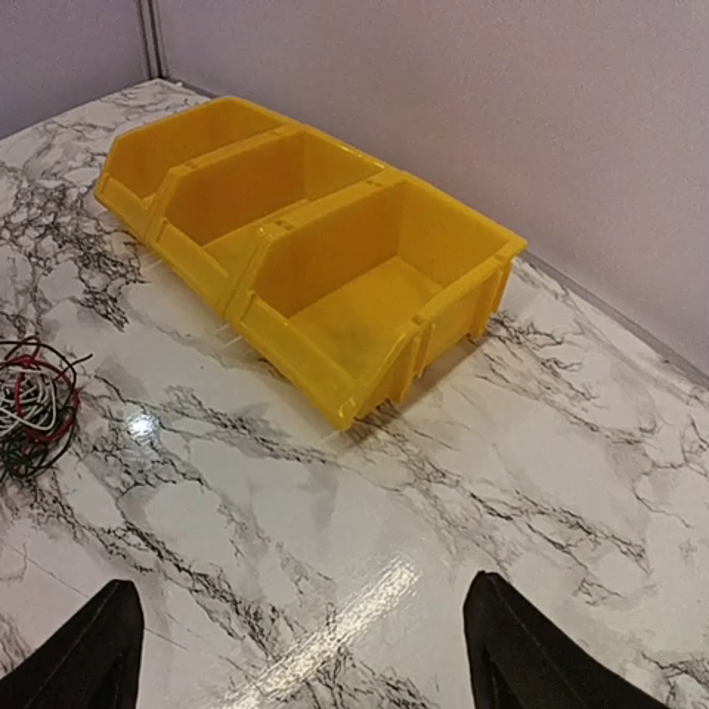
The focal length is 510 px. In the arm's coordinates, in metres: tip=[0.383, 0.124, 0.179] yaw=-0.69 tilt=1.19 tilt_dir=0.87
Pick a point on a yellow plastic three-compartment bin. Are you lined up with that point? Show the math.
Yellow plastic three-compartment bin: pixel (344, 266)
Where the gripper would land if lowered straight down: (300, 681)
Gap right in the picture ≈ 0.037 m
Gap up in the picture ≈ 0.287 m
Picture right, in the arm's axes = (cos(yaw), sin(yaw)) = (cos(-0.69), sin(-0.69)) = (0.771, -0.637)
Picture up, in the arm's axes = (-sin(yaw), cos(yaw)) = (0.637, 0.771)
Move = gap right × picture right + gap up × picture up = 0.037 × (0.771, -0.637) + 0.287 × (0.637, 0.771) = (0.211, 0.198) m
New position = tip + move = (0.383, 0.124) + (0.211, 0.198) = (0.594, 0.322) m
Length of the move = √(0.211² + 0.198²) = 0.289 m
Lined up (within 0.02 m)? 0.289 ≥ 0.02, so no
